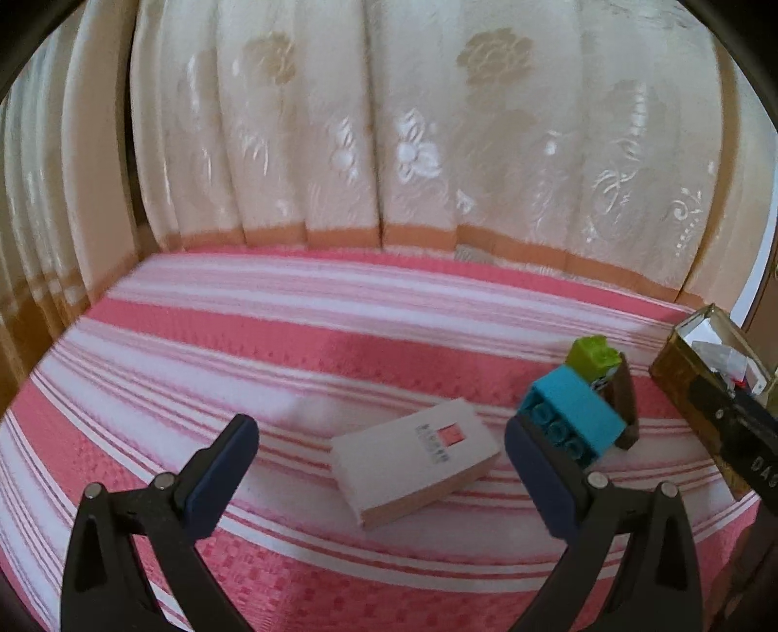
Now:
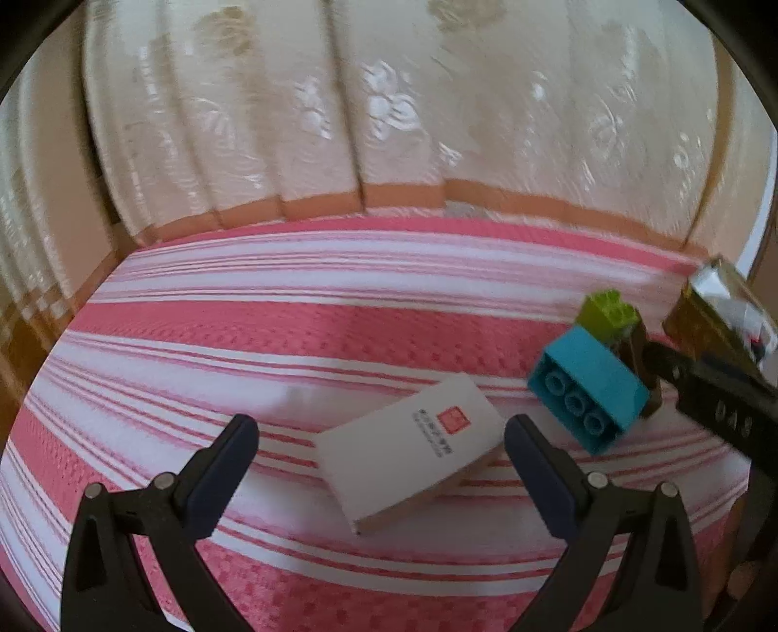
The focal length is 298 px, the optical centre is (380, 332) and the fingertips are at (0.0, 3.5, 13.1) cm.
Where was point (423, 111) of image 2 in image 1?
[444, 159]
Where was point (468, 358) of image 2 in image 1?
[466, 388]
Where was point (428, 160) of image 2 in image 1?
[444, 206]
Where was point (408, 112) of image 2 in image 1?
[431, 159]
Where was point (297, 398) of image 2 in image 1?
[312, 408]
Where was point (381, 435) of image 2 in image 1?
[390, 441]
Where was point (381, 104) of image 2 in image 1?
[407, 150]
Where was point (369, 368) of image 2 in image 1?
[379, 389]
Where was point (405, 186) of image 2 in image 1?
[421, 228]
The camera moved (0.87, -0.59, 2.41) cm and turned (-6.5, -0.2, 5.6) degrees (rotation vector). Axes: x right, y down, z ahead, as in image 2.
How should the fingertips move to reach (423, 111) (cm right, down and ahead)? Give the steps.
Match in image 1: (444, 159)
Lens distortion: too large to triangulate
Estimated depth ≈ 22.6 cm
Right of the camera ≈ 4.2 cm
Down from the camera ≈ -21.3 cm
From the fingertips = (right, down, depth) − fingertips = (4.2, -21.3, 22.6) − (0.0, 3.5, 13.1) = (4.2, -24.8, 9.5) cm
Between the fingers? no
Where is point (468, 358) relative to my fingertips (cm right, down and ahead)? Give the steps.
Match in image 1: (466, 388)
Lens distortion: too large to triangulate
Estimated depth ≈ 17.5 cm
Right of the camera ≈ 5.4 cm
Down from the camera ≈ 1.6 cm
From the fingertips = (right, down, depth) − fingertips = (5.4, 1.6, 17.5) − (0.0, 3.5, 13.1) = (5.4, -1.9, 4.4) cm
Between the fingers? no
